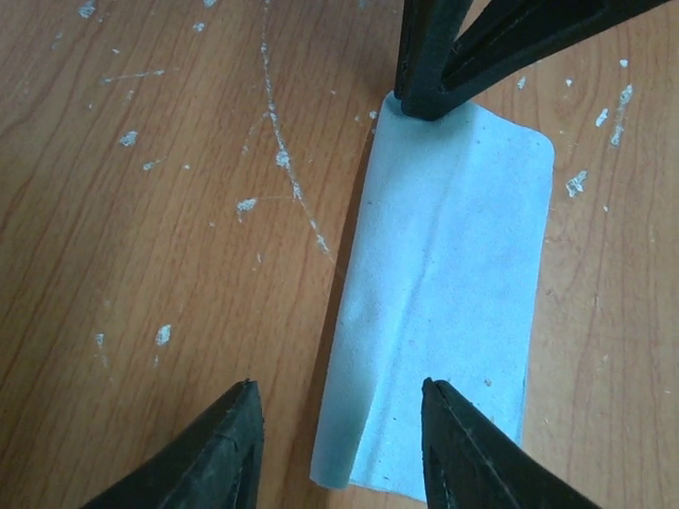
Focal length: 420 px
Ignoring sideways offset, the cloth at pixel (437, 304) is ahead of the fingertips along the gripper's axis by 4.6 centimetres.
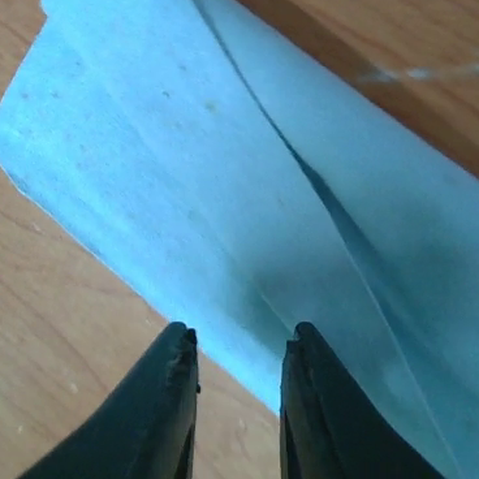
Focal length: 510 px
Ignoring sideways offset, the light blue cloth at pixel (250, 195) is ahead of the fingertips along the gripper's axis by 1.4 centimetres.
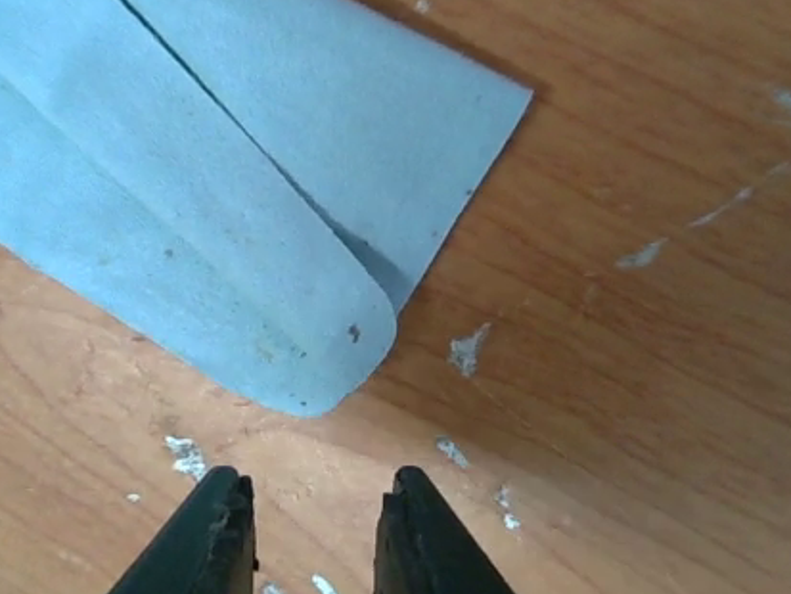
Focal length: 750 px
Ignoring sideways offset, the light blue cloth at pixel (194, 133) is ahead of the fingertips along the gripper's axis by 4.8 centimetres.
